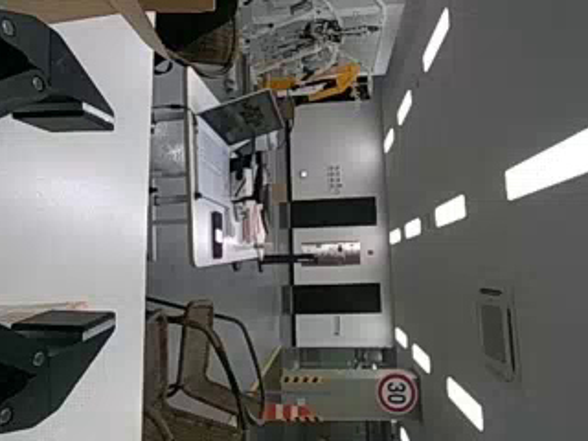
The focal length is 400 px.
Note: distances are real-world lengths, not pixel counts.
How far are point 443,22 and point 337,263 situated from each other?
226.76 inches

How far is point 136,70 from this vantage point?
0.584 metres

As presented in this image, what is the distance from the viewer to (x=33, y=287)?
36.1 cm

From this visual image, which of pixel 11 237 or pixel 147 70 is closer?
pixel 11 237

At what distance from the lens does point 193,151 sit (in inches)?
45.07

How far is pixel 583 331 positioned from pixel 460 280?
232.9 cm

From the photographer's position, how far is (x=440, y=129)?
217.47 inches

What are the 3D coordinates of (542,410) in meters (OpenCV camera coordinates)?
(1.948, 1.492, 3.148)

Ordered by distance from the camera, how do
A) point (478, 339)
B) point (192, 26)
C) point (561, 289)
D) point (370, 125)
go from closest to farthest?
point (192, 26) < point (561, 289) < point (478, 339) < point (370, 125)

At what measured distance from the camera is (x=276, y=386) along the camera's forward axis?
7902 millimetres

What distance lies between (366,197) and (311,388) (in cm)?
442.7

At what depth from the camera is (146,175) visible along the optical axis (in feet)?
1.972

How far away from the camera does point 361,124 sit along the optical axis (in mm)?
9453

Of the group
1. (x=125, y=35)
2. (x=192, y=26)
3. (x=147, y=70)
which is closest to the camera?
(x=125, y=35)

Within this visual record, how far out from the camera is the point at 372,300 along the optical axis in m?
9.486

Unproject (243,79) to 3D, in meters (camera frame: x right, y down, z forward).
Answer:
(-0.692, -1.916, 5.402)

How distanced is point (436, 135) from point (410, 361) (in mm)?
4597

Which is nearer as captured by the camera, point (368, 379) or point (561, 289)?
point (561, 289)

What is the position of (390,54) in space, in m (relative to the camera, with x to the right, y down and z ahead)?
(1.944, -3.369, 8.071)

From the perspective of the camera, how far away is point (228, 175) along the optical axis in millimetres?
1493

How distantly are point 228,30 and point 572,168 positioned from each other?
2.342 metres

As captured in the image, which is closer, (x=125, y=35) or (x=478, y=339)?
(x=125, y=35)

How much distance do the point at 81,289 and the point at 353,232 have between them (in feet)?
30.277
